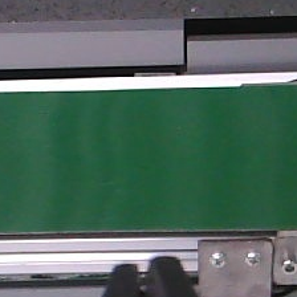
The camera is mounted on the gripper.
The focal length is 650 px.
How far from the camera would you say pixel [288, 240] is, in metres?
About 0.290 metres.
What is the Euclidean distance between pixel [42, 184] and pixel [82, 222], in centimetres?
Roughly 3.8 centimetres.
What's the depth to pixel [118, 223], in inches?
Looks like 11.9 inches.
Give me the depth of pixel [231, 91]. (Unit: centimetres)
Pixel [231, 91] sits about 41.3 centimetres away.
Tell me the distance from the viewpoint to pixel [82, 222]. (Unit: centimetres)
The depth is 30.4 centimetres.
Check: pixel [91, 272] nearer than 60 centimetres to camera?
yes
